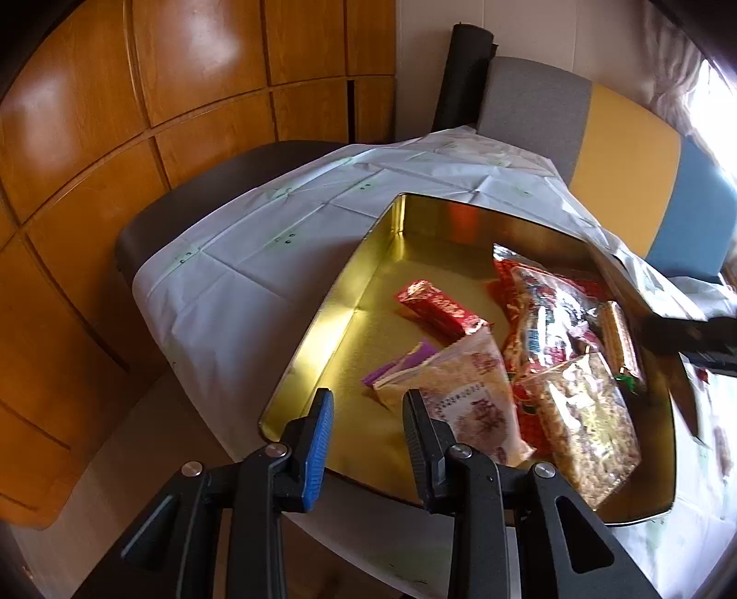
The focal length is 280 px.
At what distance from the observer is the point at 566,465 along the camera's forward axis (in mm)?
126

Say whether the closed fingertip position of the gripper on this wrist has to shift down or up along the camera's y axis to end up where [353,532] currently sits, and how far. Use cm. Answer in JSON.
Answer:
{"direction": "down", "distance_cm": 9.3}

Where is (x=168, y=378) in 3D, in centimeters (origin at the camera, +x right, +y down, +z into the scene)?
(-67.5, 19.5, 78.6)

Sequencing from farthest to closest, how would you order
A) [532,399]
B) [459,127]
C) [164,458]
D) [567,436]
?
[459,127], [164,458], [532,399], [567,436]

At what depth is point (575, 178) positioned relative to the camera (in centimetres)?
65.4

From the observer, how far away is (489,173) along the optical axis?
1.434ft

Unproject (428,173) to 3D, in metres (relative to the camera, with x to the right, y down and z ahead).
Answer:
(0.106, -0.252, 0.430)

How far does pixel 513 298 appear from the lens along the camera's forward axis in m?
0.229

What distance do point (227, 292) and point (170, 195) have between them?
0.449 metres

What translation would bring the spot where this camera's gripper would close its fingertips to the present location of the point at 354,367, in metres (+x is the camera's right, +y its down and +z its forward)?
(-0.008, -0.001, 0.076)

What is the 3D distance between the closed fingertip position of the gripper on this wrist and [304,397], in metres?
0.063

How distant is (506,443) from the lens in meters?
0.130

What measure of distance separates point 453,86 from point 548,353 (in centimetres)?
109.5

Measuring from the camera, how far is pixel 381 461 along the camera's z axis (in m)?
0.163

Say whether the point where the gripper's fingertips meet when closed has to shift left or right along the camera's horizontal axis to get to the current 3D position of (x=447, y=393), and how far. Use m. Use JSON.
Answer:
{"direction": "right", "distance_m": 0.043}

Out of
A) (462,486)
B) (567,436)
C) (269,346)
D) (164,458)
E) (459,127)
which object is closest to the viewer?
(462,486)

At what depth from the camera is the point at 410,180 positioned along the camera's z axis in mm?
414

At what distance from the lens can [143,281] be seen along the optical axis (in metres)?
0.291

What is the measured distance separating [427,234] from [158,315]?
12.49 inches

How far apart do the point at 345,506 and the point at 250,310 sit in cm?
18.4

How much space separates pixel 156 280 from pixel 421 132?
1.344 meters

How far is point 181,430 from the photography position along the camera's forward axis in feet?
2.243

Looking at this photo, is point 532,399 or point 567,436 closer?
point 567,436

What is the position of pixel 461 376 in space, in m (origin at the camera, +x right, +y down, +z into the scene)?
(0.051, 0.029, 0.143)

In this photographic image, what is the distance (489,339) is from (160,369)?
995 mm

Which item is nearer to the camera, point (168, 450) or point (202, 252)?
point (202, 252)

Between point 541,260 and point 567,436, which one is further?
point 541,260
